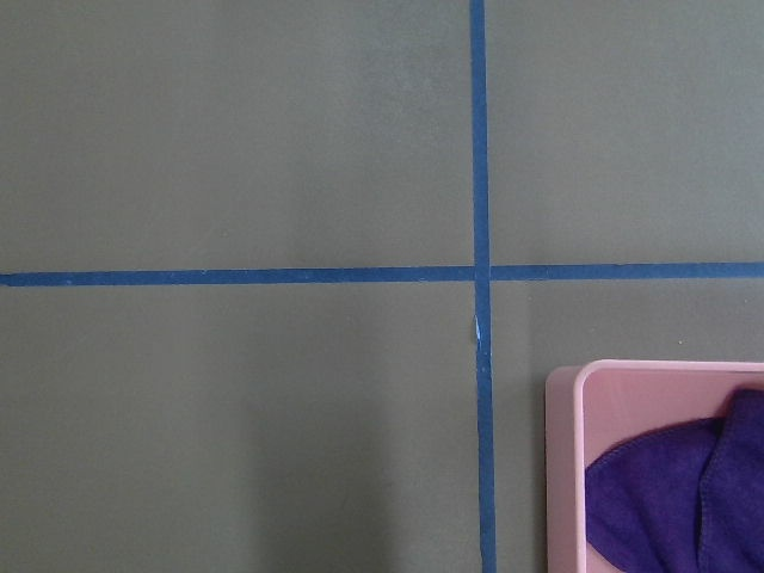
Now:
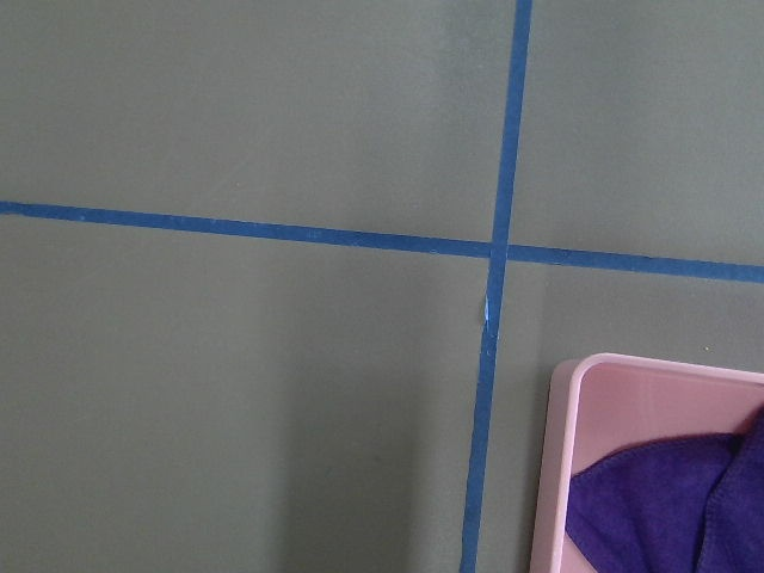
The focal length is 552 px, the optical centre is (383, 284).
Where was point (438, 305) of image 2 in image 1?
[432, 329]
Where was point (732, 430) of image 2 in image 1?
[712, 414]
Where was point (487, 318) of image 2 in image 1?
[479, 337]
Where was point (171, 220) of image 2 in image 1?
[161, 275]
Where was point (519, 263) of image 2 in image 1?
[502, 282]
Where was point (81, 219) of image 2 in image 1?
[68, 283]
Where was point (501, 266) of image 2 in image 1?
[486, 287]
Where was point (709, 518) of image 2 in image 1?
[704, 498]
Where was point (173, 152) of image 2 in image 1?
[157, 209]
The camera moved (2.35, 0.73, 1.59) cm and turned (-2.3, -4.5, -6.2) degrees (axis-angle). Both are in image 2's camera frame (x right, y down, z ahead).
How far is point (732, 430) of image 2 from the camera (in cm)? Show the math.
Match in image 1: (712, 414)
Lens distortion: small
Corrected for the turn = (712, 414) rotated by (2.3, 4.5, 6.2) degrees = (754, 435)
Shift in x = 754 - 732 = 22 px
Pixels from centre = 754 - 383 = 371 px
Depth = (focal length · move right - pixels from centre · move ahead) / shift = (552 · 2.35 - 371 · 1.59) / 22 = (1297.2 - 589.89) / 22 = 707.31 / 22 = 32.2 cm
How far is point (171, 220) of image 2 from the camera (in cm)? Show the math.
Match in image 1: (161, 275)
Lens distortion: small
Corrected for the turn = (161, 275) rotated by (2.3, 4.5, 6.2) degrees = (213, 232)
Shift in x = 213 - 171 = 42 px
Pixels from centre = 213 - 383 = -170 px
Depth = (focal length · move right - pixels from centre · move ahead) / shift = (552 · 2.35 - (-170) · 1.59) / 42 = (1297.2 - (-270.3)) / 42 = 1567.5 / 42 = 37.3 cm
